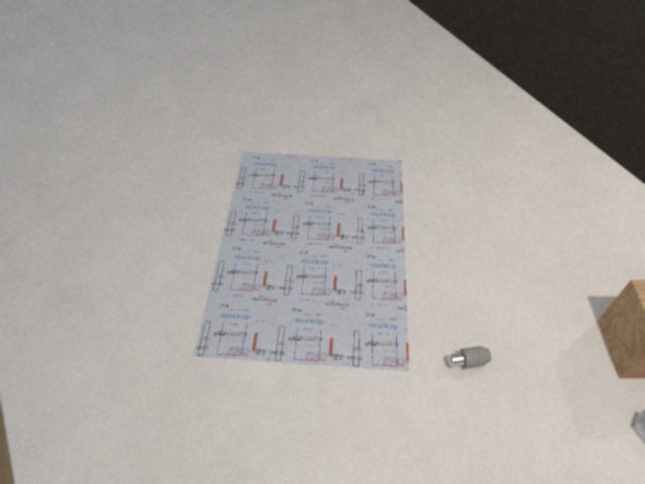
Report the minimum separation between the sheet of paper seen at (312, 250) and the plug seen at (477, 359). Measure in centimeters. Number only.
4

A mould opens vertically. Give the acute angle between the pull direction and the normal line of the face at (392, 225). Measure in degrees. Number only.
0

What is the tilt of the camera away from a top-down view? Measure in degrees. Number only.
39

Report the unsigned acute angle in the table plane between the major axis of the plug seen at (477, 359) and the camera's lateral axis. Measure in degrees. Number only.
9

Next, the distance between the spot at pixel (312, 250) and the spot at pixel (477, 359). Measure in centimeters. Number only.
21

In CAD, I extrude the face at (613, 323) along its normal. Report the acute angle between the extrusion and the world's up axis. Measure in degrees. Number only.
90

